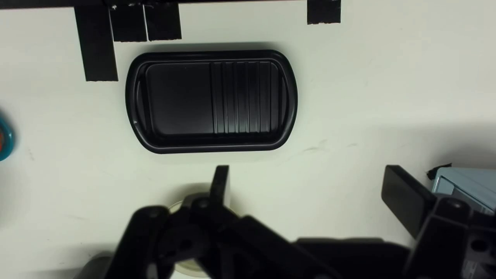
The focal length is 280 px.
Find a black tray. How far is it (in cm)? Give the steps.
Position in the image: (212, 100)
Opposite edges: (126, 103), (296, 99)
Apparent size = √((296 − 126)² + (103 − 99)²) = 170 px
Physical size ≈ 25.5 cm
Depth = focal length × physical size ÷ apparent size = 280 × 25.5 ÷ 170 = 42.0 cm
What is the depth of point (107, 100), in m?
0.446
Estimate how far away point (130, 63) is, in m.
0.430
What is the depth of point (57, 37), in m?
0.415
